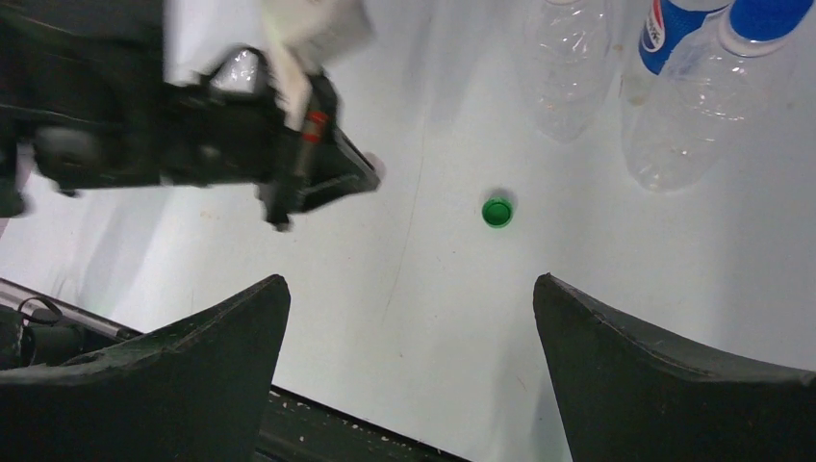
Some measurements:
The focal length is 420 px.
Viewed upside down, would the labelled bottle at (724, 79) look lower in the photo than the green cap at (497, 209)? Yes
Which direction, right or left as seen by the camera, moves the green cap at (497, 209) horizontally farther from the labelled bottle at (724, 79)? Left
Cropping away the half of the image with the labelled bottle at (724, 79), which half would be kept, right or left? Left
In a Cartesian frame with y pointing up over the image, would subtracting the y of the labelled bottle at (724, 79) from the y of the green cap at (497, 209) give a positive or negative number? Negative
